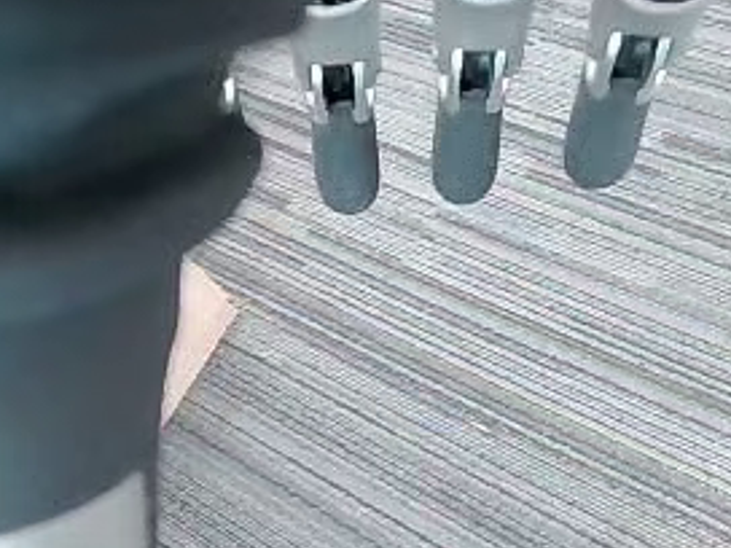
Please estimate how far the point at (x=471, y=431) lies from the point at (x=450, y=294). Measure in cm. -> About 11.4 centimetres
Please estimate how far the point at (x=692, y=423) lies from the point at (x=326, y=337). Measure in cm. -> About 27.2 centimetres
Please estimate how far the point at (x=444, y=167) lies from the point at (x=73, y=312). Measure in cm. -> About 15.3 centimetres
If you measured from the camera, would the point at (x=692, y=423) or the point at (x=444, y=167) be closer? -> The point at (x=444, y=167)
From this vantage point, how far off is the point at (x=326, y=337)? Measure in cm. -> About 67.7 centimetres
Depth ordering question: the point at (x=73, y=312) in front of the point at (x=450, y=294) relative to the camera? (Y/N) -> Y
